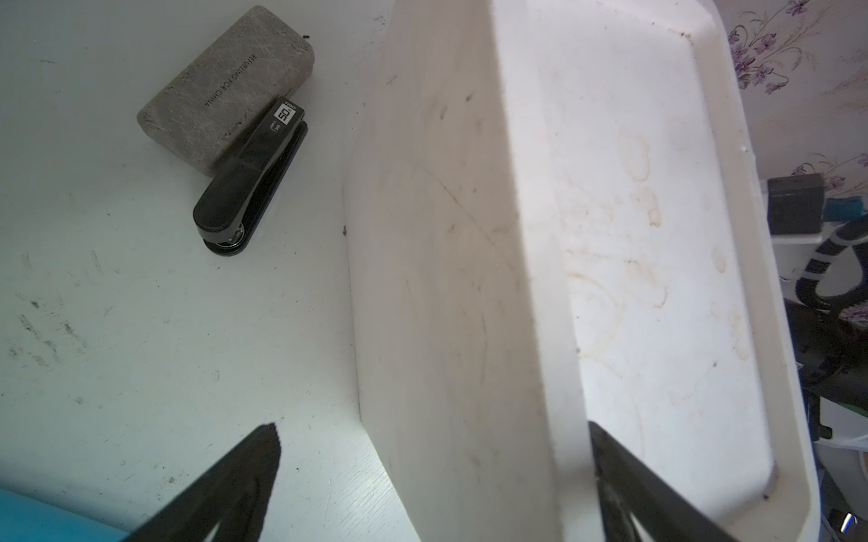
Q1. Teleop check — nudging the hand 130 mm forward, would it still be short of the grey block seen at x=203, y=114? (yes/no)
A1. yes

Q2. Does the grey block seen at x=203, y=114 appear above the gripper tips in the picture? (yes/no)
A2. yes

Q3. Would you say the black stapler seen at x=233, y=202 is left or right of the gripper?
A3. left

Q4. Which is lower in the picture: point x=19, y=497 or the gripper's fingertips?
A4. point x=19, y=497

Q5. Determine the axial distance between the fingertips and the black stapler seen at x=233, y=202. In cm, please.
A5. 18.0 cm

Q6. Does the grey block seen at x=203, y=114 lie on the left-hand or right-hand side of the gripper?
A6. left

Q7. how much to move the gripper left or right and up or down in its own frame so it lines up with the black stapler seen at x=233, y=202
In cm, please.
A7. left by 15.8 cm, up by 2.1 cm

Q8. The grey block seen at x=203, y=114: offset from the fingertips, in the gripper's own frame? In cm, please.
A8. left by 19.9 cm, up by 8.0 cm, forward by 23.5 cm

